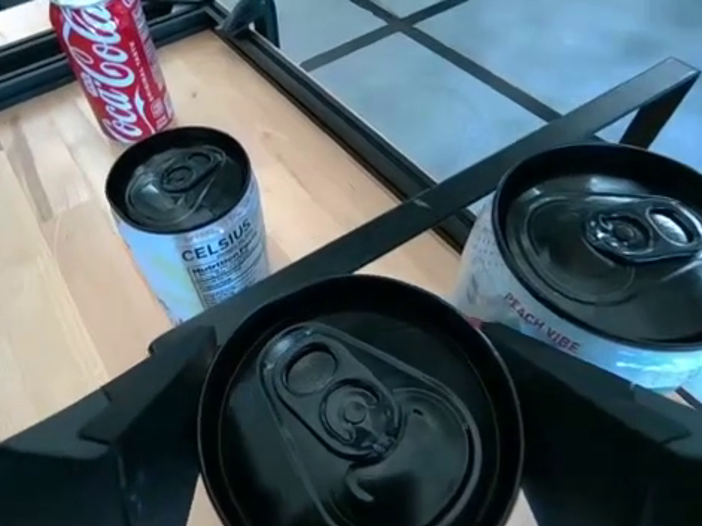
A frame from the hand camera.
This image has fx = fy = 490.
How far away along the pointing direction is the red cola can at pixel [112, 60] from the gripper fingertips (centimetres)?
29.4 cm

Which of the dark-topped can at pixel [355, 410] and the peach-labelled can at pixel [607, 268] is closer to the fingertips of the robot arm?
the dark-topped can

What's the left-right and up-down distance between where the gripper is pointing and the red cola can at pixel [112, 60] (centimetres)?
left 15.1 cm, then up 7.5 cm

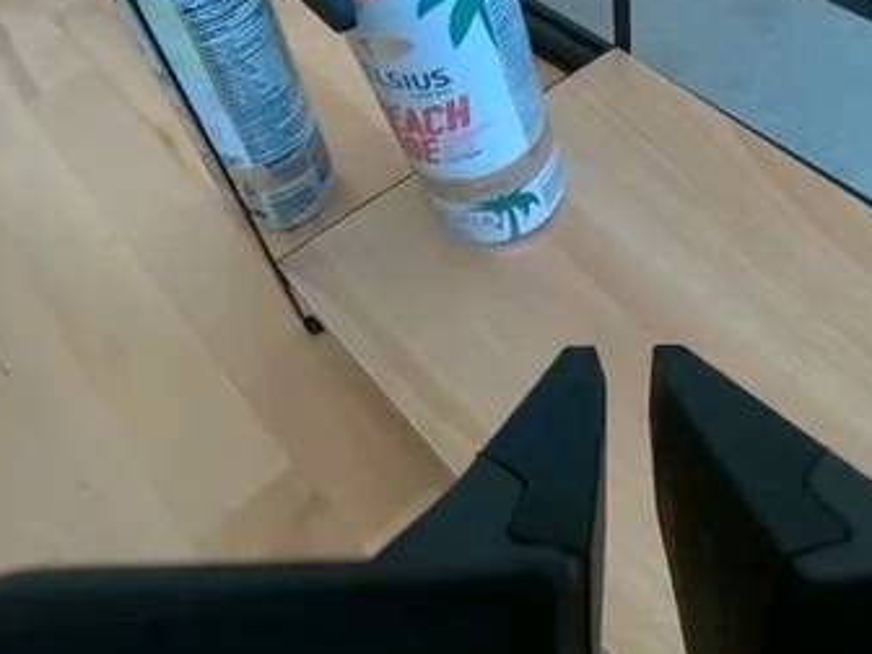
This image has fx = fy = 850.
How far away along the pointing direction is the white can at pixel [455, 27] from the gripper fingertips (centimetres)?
16.1 cm

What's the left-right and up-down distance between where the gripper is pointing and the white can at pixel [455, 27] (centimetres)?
left 4.0 cm, then up 2.8 cm

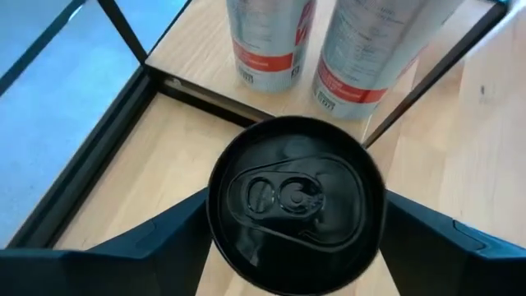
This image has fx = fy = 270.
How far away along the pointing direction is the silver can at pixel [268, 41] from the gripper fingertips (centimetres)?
8.2 cm

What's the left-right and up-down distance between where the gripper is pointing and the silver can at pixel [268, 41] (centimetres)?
left 0.9 cm, then up 6.3 cm

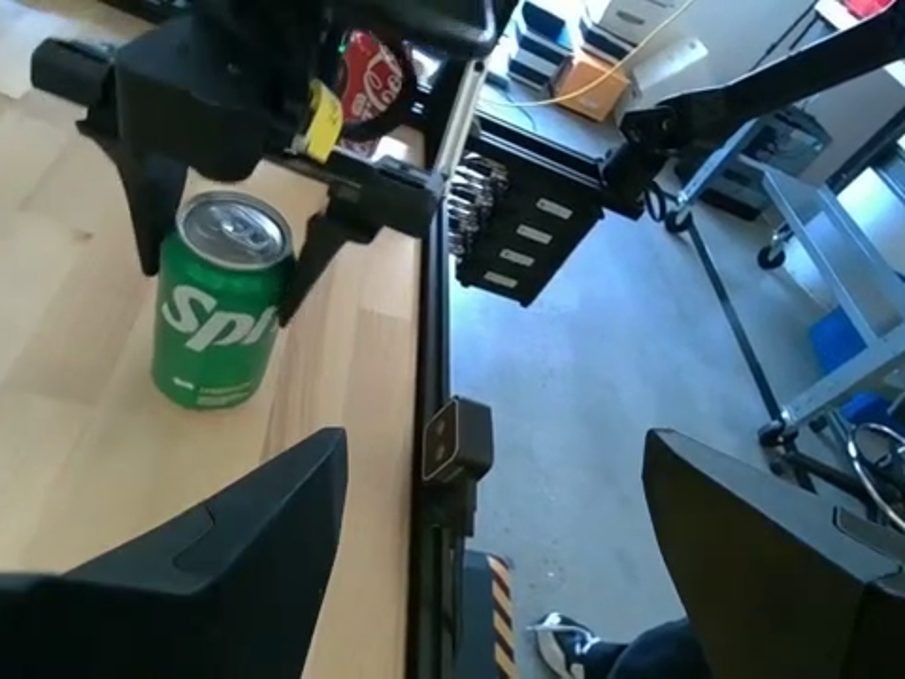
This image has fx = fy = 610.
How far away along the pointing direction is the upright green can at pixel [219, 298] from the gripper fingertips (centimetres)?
18.2 cm

